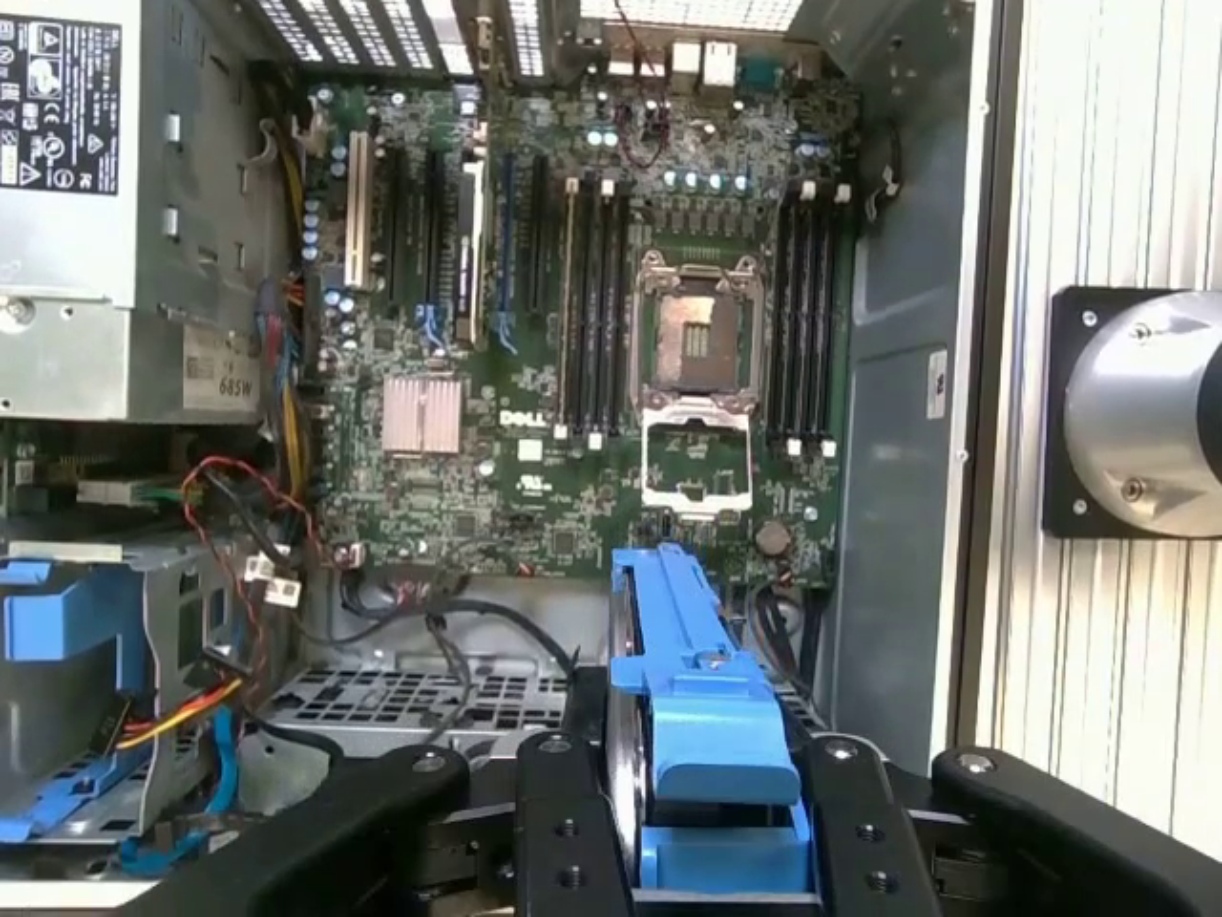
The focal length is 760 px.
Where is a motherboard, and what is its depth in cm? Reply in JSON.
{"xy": [579, 291], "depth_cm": 44.4}
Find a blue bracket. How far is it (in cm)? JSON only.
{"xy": [62, 612], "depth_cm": 30.7}
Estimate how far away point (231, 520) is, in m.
0.379
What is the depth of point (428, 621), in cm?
45.0
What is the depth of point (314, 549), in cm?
44.4
